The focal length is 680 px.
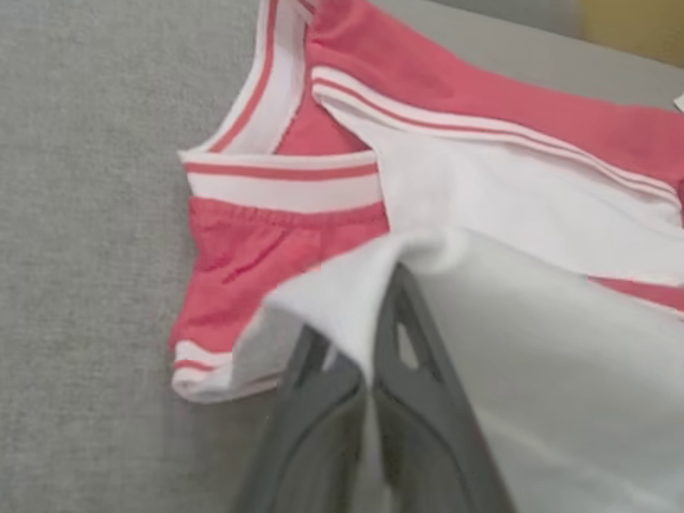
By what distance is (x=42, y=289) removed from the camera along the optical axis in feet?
0.584

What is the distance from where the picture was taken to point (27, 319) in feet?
0.562

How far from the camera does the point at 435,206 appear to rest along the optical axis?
8.88 inches

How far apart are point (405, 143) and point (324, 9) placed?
64mm

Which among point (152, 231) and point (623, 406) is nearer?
point (623, 406)

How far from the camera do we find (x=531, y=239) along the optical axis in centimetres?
22.5

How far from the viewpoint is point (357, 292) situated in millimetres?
93

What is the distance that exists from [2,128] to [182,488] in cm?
12.6

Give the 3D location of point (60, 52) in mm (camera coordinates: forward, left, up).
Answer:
(242, 101, 73)

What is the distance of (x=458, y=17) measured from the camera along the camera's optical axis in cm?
39.8

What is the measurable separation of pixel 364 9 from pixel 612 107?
129 mm

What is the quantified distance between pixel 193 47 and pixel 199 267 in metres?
0.120

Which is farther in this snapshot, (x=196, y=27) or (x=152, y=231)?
(x=196, y=27)

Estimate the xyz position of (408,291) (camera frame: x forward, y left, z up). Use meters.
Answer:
(0.096, -0.009, -0.005)

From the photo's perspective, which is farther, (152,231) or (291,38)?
(291,38)

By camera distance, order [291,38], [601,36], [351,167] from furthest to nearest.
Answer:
[601,36] → [291,38] → [351,167]

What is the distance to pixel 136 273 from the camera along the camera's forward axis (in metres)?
0.190

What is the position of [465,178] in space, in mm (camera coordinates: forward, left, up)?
(241, -44, 28)

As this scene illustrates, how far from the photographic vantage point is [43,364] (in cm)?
16.6

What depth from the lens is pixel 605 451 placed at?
128mm

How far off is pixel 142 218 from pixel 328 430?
0.143 metres

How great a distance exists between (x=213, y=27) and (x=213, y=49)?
0.020 metres

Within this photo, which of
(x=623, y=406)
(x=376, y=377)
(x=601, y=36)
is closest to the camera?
(x=376, y=377)
